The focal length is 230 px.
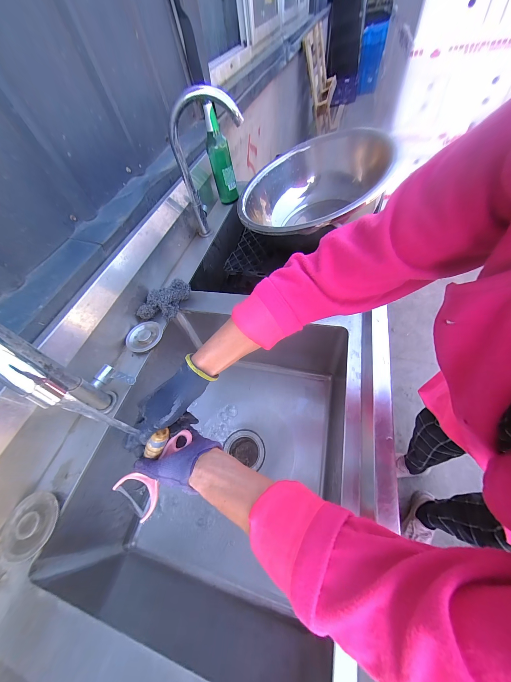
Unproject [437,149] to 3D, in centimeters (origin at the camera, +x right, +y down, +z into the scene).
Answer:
(100.7, -106.0, 128.5)

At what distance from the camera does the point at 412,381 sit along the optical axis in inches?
45.25

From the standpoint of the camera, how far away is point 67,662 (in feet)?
0.91

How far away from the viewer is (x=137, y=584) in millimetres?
402

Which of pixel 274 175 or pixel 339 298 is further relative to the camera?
pixel 274 175

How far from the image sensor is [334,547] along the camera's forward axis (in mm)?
197

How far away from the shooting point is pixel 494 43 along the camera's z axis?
39.26 inches

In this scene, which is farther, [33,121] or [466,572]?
[33,121]

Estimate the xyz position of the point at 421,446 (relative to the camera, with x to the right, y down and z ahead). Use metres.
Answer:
(0.533, 0.338, 0.742)

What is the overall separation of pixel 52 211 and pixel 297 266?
1.651ft

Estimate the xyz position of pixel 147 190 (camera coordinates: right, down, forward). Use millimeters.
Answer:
(-283, -394, 608)

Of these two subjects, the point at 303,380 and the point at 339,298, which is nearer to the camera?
the point at 339,298

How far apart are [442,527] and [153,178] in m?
1.34

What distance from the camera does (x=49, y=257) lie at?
45.6 centimetres

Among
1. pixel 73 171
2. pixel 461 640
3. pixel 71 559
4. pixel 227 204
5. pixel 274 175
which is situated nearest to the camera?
pixel 461 640

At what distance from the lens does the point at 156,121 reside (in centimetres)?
64.4

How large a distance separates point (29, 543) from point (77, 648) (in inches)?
5.90

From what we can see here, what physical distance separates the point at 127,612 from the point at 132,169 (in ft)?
2.88

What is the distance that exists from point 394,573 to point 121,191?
80.9 cm

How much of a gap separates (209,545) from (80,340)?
504mm

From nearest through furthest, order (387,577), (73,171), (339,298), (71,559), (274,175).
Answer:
(387,577), (339,298), (71,559), (73,171), (274,175)

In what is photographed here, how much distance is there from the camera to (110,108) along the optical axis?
0.52 m

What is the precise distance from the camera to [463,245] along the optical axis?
0.19 metres
